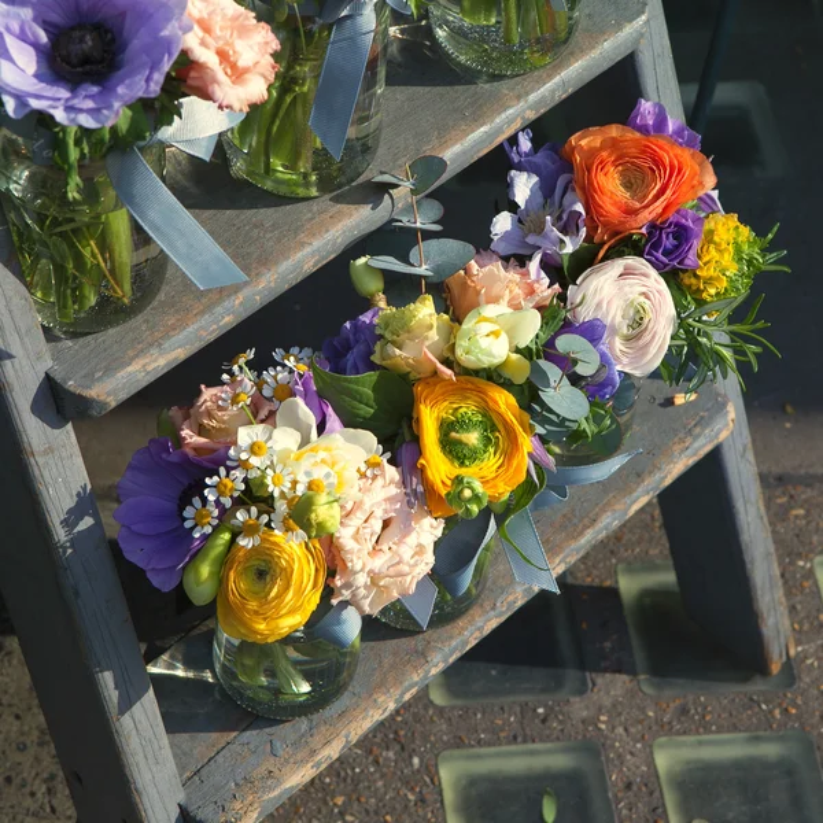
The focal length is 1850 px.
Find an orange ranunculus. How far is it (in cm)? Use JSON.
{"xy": [633, 179], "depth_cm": 90.1}
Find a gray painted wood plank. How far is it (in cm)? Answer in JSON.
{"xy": [398, 660], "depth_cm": 95.1}
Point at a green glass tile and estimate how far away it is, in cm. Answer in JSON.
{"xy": [679, 639], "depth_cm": 121.7}
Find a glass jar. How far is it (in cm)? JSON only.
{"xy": [284, 672], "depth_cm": 90.9}
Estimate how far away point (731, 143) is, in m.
1.549
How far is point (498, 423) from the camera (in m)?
0.813
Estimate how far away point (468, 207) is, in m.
1.449
